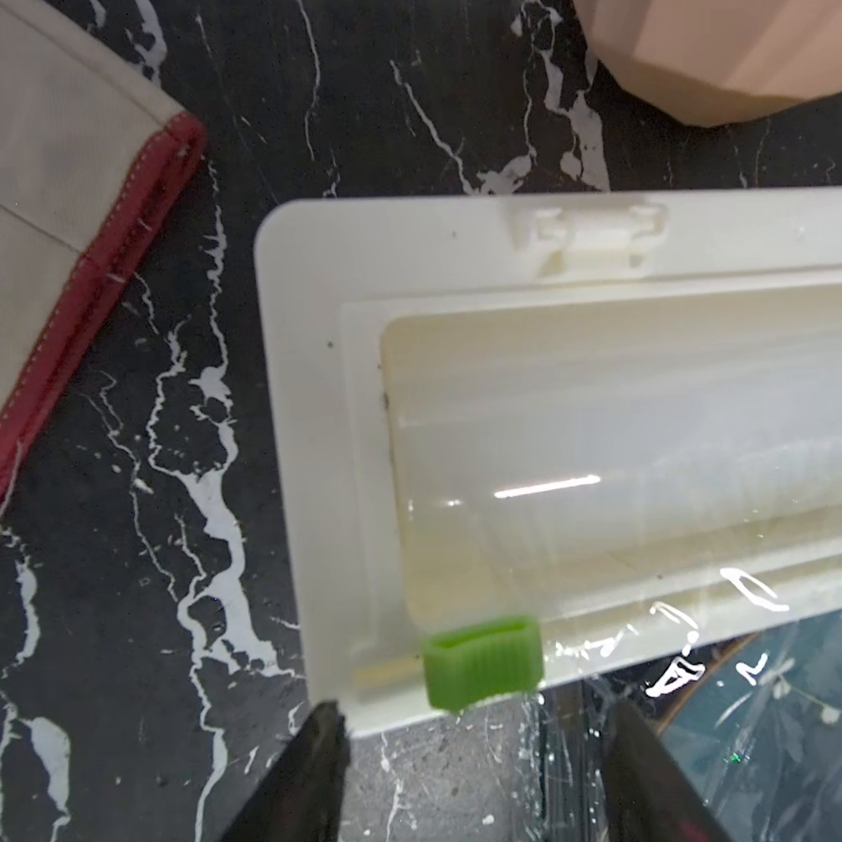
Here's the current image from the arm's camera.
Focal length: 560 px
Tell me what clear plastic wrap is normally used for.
It is normally used to cover food and keep it fresh.
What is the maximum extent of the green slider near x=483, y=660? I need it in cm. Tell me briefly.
2.2 cm.
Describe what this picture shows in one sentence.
A white plastic dispenser with a small green piece and clear film lies on a black marble-patterned surface, with a beige cloth item with red trim to its left and dark gripper fingers at the bottom edge.
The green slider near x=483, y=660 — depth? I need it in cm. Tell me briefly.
Close to 9.8 cm.
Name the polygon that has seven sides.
A heptagon
